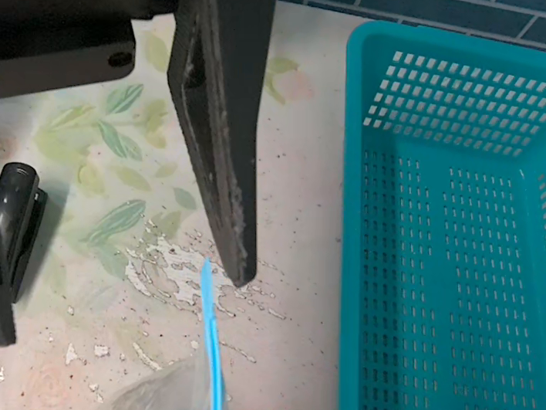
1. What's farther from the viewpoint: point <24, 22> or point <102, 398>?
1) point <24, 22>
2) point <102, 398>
2
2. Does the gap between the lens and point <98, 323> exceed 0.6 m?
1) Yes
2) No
2
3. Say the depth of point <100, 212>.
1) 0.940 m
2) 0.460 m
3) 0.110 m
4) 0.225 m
2
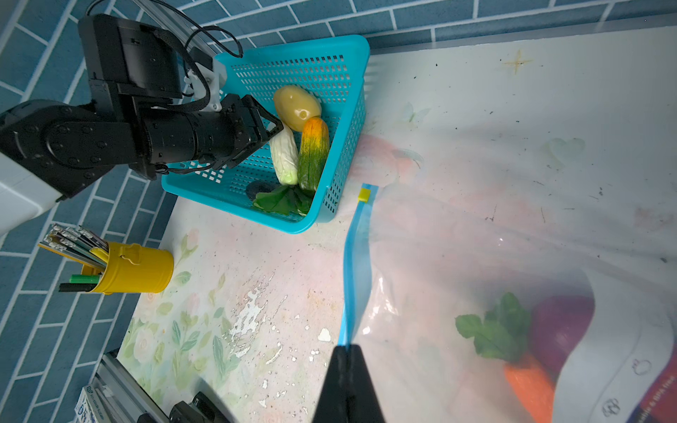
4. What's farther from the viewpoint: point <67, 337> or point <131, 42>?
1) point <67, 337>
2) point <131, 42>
1
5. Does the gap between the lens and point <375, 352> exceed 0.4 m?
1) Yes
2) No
2
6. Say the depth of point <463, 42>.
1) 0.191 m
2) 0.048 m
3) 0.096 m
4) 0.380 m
4
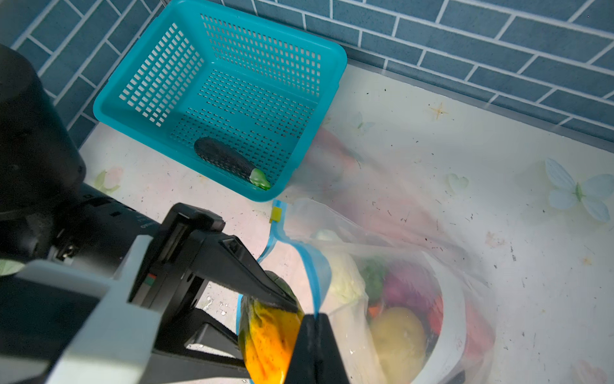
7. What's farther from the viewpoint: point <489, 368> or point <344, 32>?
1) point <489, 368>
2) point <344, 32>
2
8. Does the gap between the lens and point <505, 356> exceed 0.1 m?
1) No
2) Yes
2
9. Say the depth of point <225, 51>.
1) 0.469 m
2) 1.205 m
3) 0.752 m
1
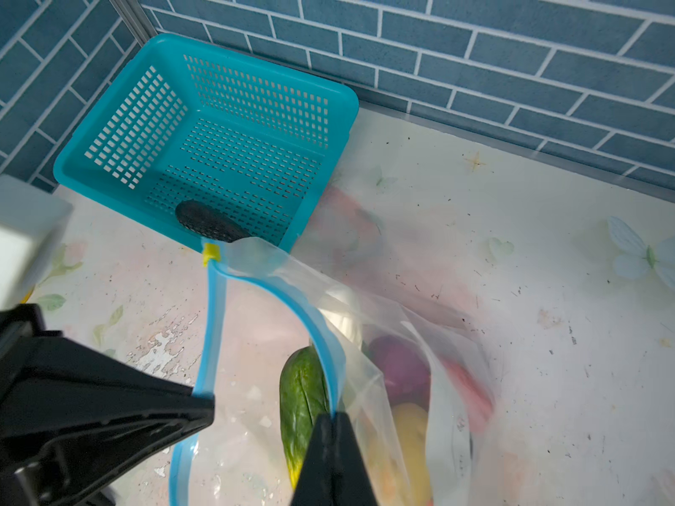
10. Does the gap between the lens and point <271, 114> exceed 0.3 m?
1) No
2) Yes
2
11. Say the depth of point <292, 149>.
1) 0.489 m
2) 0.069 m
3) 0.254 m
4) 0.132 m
1
